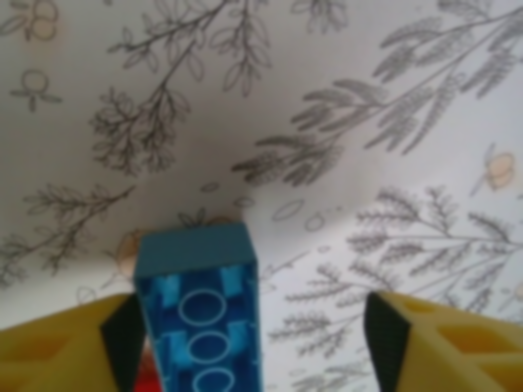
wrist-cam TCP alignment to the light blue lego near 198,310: 1.6 cm left; 0.2 cm down
